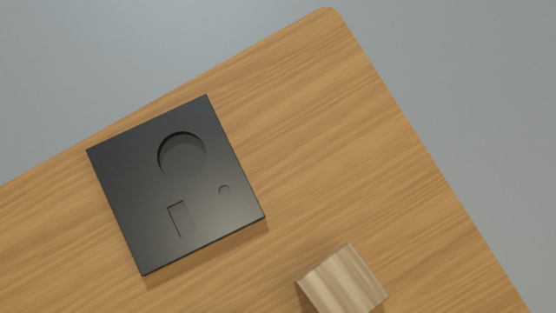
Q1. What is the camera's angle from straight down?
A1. 10 deg

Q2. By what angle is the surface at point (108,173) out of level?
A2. 0 deg

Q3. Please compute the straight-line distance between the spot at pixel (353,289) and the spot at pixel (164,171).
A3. 13 centimeters

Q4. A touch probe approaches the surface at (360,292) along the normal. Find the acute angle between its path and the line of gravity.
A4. 0 deg

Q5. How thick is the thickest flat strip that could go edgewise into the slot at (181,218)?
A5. 1 centimeter

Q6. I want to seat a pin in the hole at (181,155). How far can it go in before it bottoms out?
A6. 1 centimeter

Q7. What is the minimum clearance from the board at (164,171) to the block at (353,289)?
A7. 4 centimeters

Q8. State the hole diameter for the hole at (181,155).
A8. 3 centimeters

